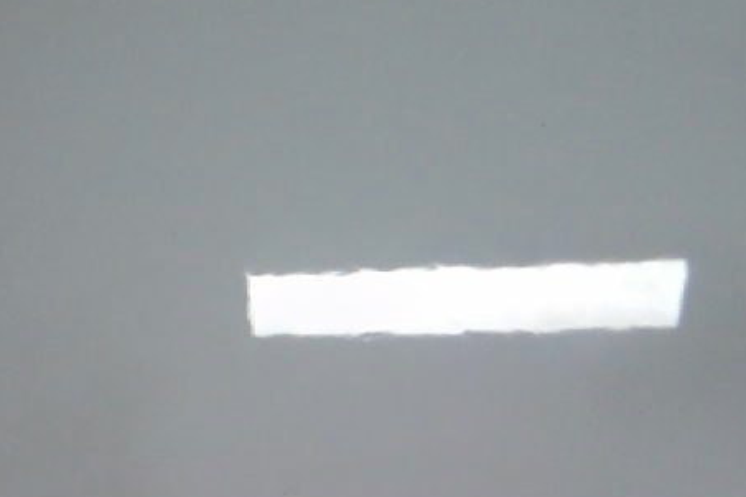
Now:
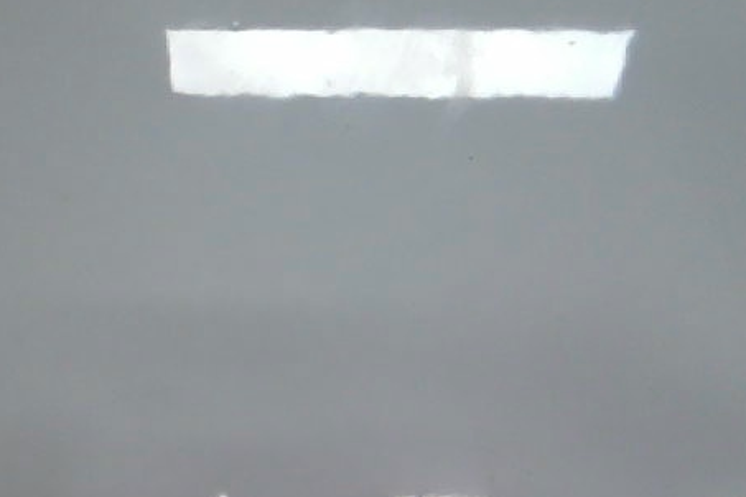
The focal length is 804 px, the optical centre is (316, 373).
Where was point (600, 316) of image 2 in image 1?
[703, 252]
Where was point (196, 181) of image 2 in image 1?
[285, 153]
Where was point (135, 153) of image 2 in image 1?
[230, 134]
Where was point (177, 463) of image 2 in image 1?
[259, 405]
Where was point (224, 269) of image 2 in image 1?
[311, 225]
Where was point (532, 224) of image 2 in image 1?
[619, 173]
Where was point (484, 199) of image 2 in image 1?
[567, 154]
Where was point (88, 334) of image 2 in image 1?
[176, 287]
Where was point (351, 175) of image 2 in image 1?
[433, 141]
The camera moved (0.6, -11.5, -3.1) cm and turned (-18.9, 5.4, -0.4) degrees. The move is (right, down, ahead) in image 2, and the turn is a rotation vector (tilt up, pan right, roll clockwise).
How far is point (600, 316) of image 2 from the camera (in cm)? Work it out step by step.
In image 1: (703, 252)
Lens distortion: small
Corrected for the turn = (703, 252) rotated by (18.9, -5.4, 0.4) degrees = (651, -30)
Disparity in y = -30 - 316 = -346 px
Pixels from centre = -30 - 373 = -403 px
Depth = (focal length · move down - pixels from centre · move ahead) / disparity = (804 · (-11.5) - (-403) · (-3.1)) / (-346) = (-9246 - 1249.3) / (-346) = -10495.3 / (-346) = 30.3 cm
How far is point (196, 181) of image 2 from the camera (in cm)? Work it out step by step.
In image 1: (285, 153)
Lens distortion: small
Corrected for the turn = (285, 153) rotated by (18.9, -5.4, 0.4) degrees = (199, -178)
Disparity in y = -178 - 181 = -359 px
Pixels from centre = -178 - 373 = -551 px
Depth = (focal length · move down - pixels from centre · move ahead) / disparity = (804 · (-11.5) - (-551) · (-3.1)) / (-359) = (-9246 - 1708.1) / (-359) = -10954.1 / (-359) = 30.5 cm
